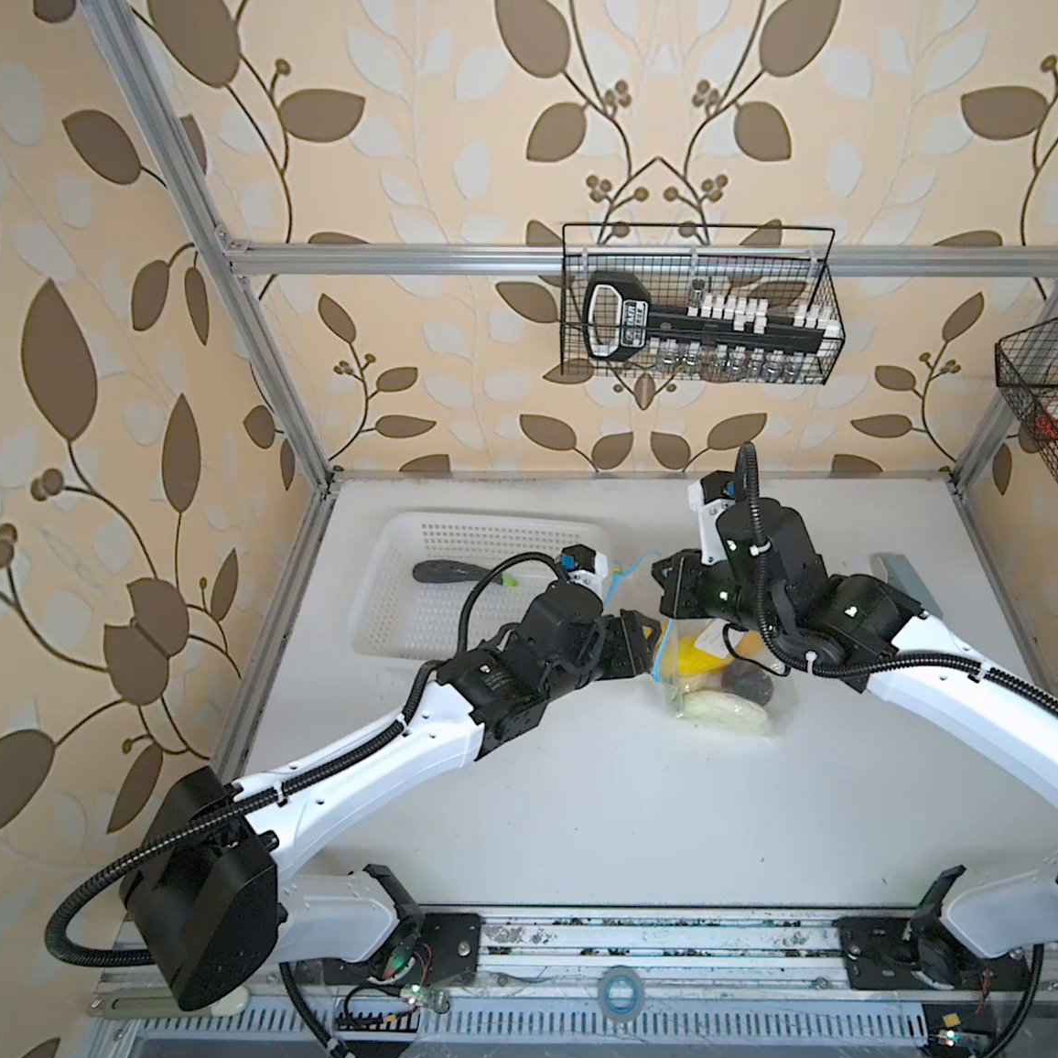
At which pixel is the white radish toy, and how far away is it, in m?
(736, 713), 0.880 m
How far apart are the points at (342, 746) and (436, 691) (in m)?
0.089
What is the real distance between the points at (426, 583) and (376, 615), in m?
0.130
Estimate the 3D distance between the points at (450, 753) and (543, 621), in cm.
13.4
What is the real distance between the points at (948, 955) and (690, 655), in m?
0.394
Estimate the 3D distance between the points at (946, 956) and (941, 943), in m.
0.012
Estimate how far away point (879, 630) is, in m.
0.518
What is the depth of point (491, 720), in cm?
54.9
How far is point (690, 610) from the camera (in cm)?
65.8
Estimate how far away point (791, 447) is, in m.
1.216
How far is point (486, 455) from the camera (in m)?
1.235
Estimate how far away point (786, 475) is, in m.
1.266
